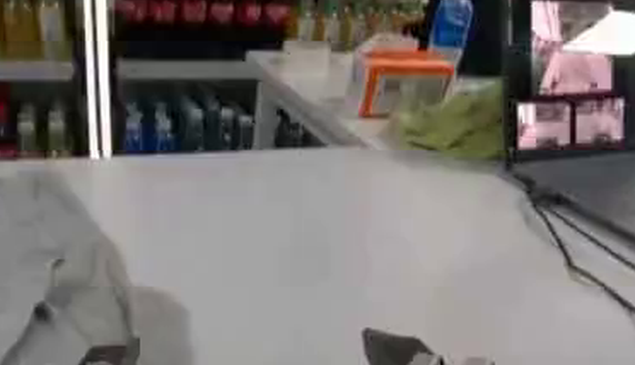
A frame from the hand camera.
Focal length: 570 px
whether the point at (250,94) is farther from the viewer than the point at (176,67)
yep

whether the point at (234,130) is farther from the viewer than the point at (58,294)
yep

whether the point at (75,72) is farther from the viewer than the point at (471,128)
yep

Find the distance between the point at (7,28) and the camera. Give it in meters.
1.20

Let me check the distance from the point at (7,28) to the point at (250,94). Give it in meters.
0.65

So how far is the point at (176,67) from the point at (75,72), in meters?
0.23

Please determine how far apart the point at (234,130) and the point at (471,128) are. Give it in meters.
0.80

